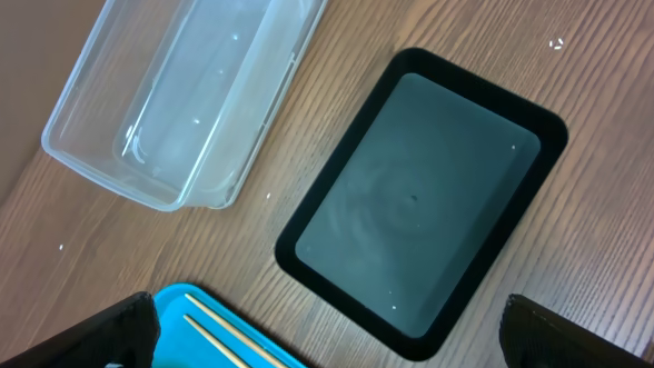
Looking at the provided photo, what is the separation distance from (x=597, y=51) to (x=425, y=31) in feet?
0.582

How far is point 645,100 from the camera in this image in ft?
1.163

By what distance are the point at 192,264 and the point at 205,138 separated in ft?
0.505

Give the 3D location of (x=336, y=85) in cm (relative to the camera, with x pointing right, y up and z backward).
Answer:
(1.1, 11.7, -42.5)

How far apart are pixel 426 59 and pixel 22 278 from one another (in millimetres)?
583

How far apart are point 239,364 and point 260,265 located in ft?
0.359

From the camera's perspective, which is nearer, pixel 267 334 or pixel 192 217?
pixel 267 334

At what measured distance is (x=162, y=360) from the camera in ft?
1.385

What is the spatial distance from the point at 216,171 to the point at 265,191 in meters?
0.067

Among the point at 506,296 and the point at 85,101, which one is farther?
the point at 85,101

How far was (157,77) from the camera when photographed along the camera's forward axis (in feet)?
1.543

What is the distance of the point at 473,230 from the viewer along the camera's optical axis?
371 mm

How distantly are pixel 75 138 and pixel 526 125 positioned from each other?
0.480 meters

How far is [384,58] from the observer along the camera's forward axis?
0.417m

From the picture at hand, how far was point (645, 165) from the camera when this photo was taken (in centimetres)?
34.8

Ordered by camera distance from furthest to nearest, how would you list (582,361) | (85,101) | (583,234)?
(85,101) > (583,234) > (582,361)

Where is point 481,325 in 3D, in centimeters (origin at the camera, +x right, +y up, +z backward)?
(15.4, -14.1, -36.0)

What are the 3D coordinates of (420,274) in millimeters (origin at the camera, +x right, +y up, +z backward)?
(98, -94, -377)

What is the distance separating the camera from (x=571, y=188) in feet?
1.176

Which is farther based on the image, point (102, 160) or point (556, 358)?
point (102, 160)

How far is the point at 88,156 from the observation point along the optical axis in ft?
1.320

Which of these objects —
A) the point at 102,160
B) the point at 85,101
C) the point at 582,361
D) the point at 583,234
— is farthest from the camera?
the point at 102,160

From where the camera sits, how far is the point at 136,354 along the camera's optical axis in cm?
8.6
